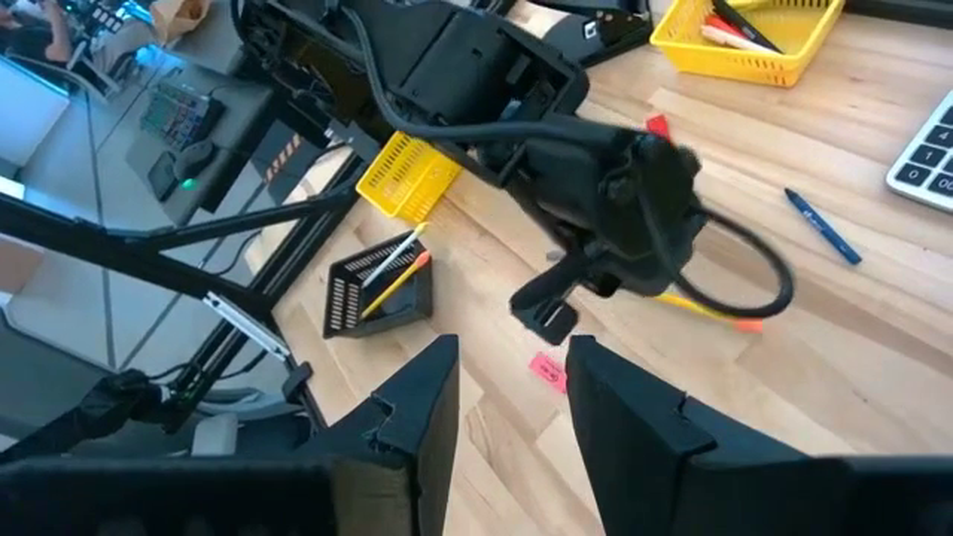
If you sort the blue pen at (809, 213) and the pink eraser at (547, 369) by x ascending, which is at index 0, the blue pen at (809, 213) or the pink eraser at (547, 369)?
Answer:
the pink eraser
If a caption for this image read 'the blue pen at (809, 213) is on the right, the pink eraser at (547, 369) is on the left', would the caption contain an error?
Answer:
no
